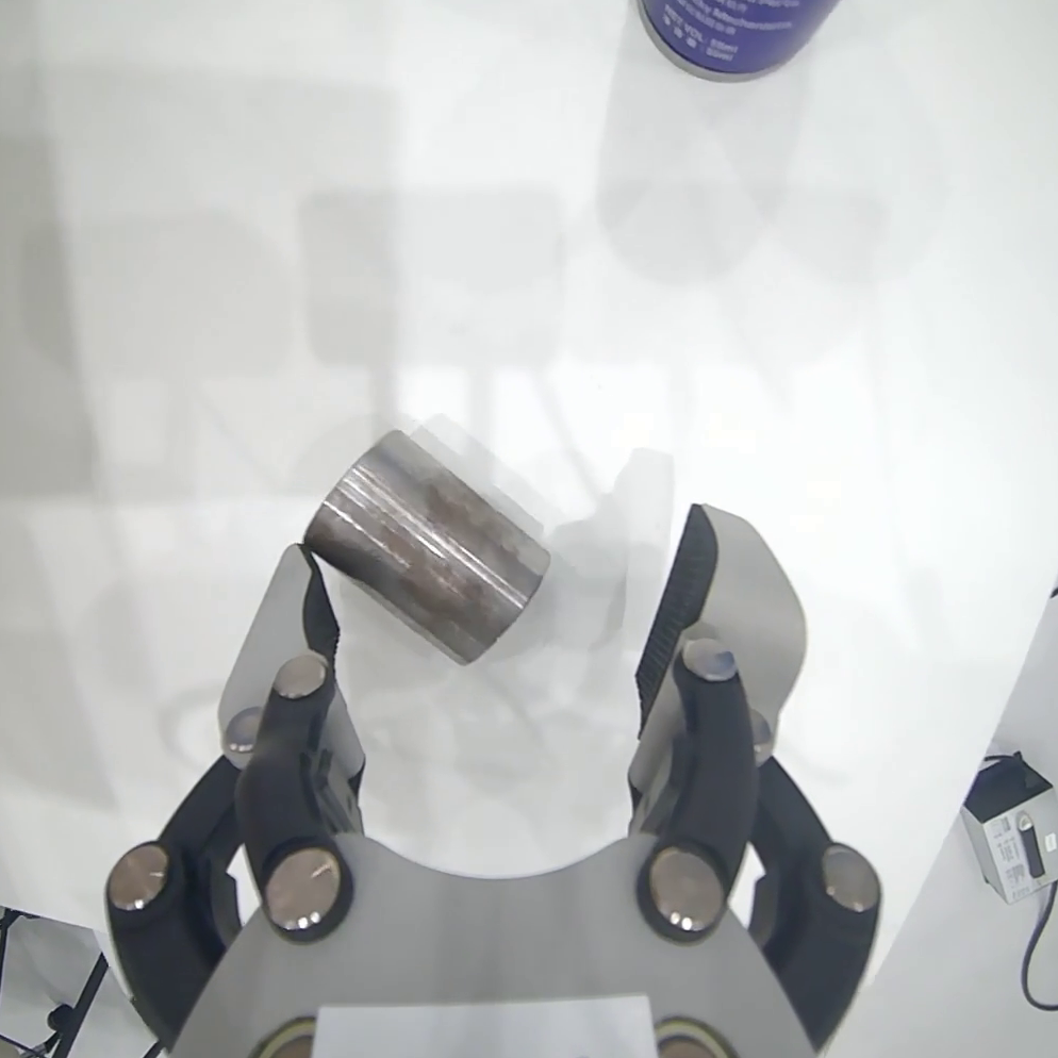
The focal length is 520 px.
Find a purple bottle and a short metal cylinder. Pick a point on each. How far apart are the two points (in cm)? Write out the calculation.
Purple bottle: pixel (726, 17), depth ≈ 9.2 cm
Short metal cylinder: pixel (399, 525), depth ≈ 11.1 cm
Gap across the image ≈ 11.9 cm
Depth gap = 11.1 - 9.2 = 1.9 cm
Straight-line distance = √(gap across the image² + depth gap²) = √(11.9² + 1.9²) = 12.1 cm
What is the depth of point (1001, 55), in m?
0.11
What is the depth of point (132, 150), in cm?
12.5
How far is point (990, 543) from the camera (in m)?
0.14
